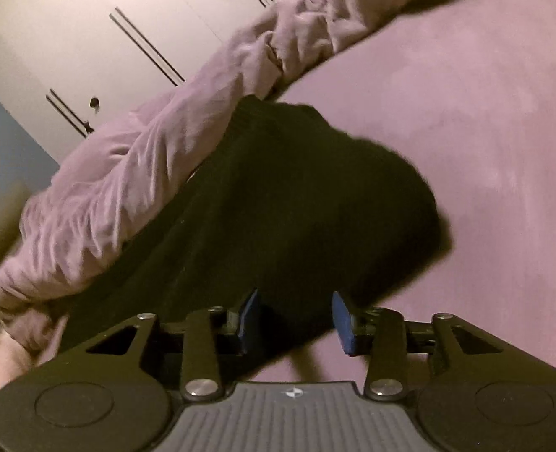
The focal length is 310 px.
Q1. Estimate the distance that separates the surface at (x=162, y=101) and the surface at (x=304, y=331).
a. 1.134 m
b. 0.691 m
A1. a

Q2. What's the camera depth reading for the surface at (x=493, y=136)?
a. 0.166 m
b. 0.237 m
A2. a

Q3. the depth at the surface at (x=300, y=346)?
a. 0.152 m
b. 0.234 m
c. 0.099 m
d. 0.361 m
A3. a

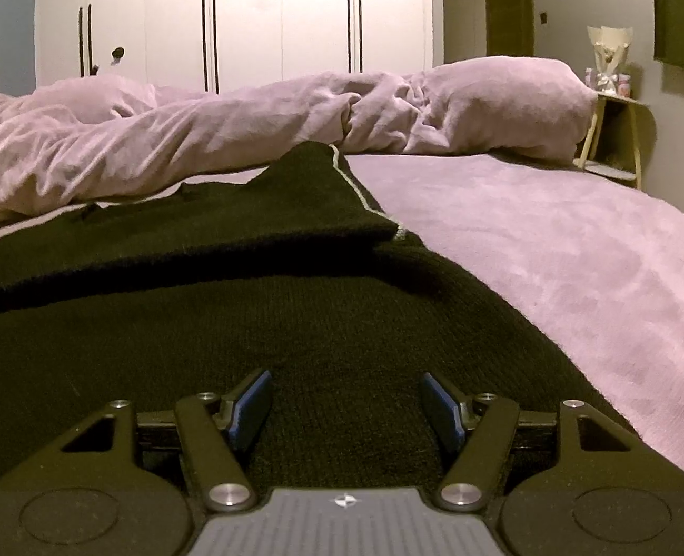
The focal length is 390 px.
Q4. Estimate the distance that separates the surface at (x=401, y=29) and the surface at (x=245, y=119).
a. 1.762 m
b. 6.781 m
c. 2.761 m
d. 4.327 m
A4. a

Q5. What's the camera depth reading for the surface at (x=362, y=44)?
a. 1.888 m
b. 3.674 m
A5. a

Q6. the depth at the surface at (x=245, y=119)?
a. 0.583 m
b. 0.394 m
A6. a

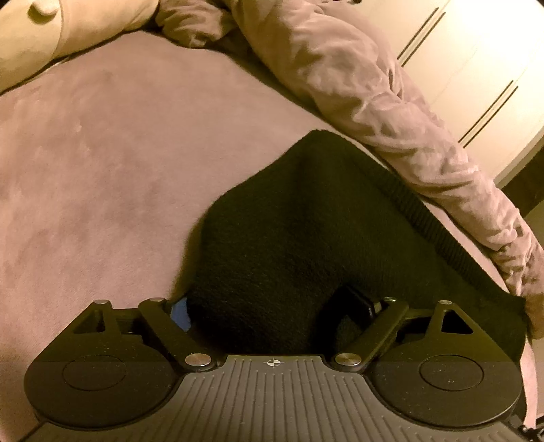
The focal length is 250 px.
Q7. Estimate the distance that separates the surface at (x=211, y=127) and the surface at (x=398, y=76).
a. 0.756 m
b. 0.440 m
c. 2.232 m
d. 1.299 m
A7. a

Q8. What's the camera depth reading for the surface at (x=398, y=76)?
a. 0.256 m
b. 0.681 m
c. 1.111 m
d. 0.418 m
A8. b

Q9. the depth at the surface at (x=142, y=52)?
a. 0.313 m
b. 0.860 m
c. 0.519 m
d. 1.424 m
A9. a

